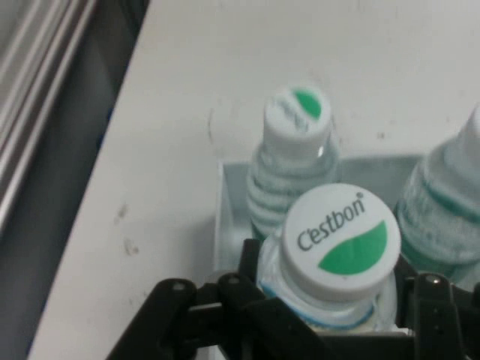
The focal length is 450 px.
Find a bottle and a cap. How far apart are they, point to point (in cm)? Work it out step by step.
Bottle: at (295, 157), depth ≈ 25.0 cm
Cap: at (297, 120), depth ≈ 23.2 cm
Difference in the image plane ≈ 1.8 cm
Depth difference = 25.0 − 23.2 = 1.8 cm
Straight-line distance = √(difference in the image plane² + depth difference²) = √(1.8² + 1.8²) = 2.5 cm
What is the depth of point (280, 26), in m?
0.502
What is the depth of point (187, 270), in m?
0.374
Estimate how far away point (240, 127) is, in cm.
43.8
